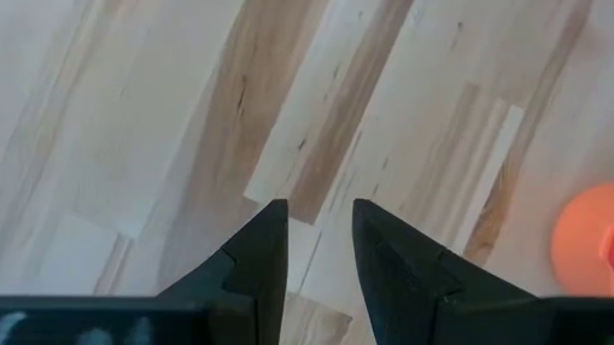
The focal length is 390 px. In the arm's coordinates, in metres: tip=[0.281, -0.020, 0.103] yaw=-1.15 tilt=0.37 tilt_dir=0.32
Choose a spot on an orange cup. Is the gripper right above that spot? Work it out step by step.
Orange cup: at (607, 209)
Going straight down, the gripper lands at: (300, 187)
Error right in the image ≈ 0.153 m
Error up in the image ≈ -0.009 m
Image right, in the arm's axes = (cos(yaw), sin(yaw)) = (cos(-1.15), sin(-1.15)) = (0.408, -0.913)
Image up, in the arm's axes = (-sin(yaw), cos(yaw)) = (0.913, 0.408)
Move = error right × image right + error up × image up = 0.153 × (0.408, -0.913) + (-0.009) × (0.913, 0.408) = (0.054, -0.143) m
Goal = tip + move = (0.281, -0.020) + (0.054, -0.143) = (0.335, -0.163) m
Distance to move = √(0.054² + (-0.143)²) = 0.153 m
Lined up (within 0.02 m)? 0.153 ≥ 0.02, so no
